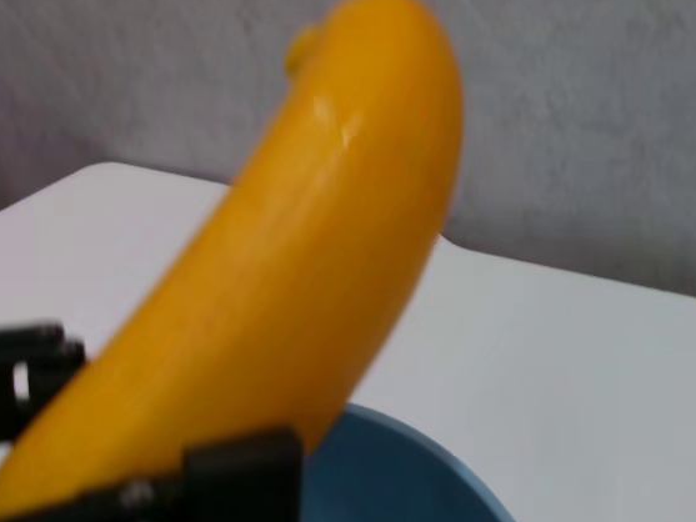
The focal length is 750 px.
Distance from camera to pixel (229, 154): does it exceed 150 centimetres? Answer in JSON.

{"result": false}

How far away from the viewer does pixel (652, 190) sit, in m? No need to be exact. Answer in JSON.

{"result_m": 0.52}

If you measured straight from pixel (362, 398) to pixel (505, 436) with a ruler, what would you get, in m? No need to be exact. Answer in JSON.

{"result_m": 0.09}

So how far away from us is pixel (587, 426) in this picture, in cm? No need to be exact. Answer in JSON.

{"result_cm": 42}

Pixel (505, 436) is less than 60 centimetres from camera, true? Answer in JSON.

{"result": true}

